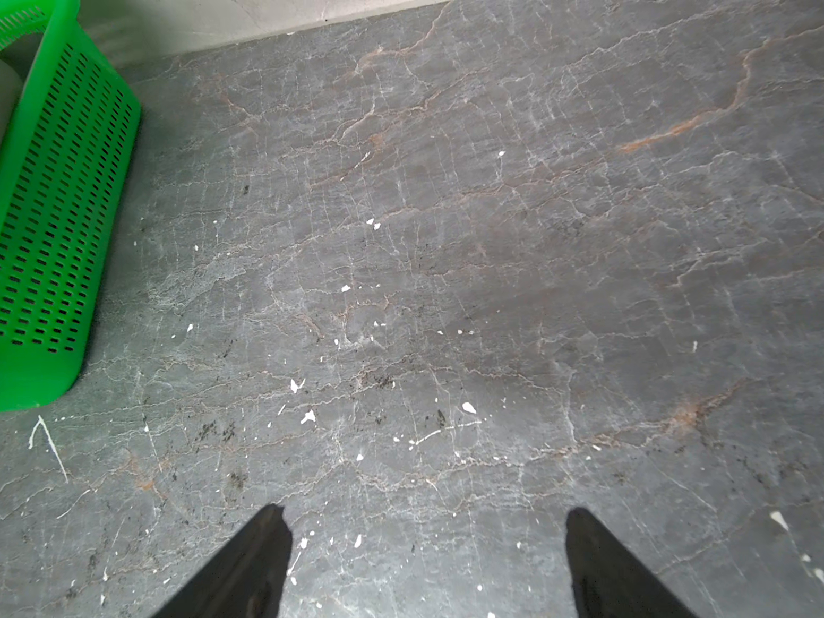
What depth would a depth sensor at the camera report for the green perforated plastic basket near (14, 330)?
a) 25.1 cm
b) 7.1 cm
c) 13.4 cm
a

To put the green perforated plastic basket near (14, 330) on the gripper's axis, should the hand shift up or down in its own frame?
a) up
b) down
b

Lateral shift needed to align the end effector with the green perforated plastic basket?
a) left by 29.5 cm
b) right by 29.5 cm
a

